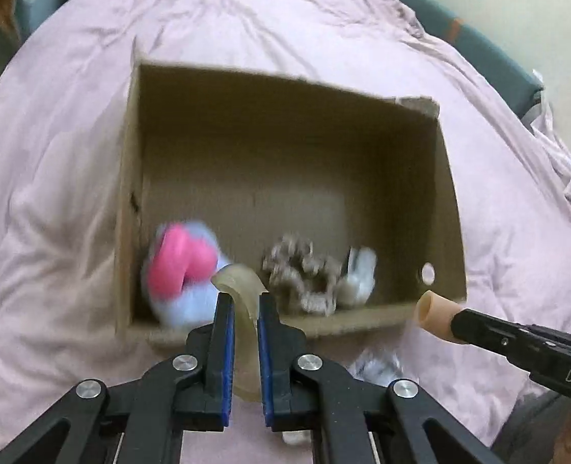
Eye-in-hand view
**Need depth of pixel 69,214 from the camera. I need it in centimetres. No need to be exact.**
25 cm

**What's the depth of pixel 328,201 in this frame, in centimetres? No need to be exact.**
33 cm

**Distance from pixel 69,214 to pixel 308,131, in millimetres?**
254 mm

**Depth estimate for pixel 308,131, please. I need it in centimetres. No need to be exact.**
30 cm

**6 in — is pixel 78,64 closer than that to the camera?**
nope

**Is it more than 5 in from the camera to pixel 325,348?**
yep

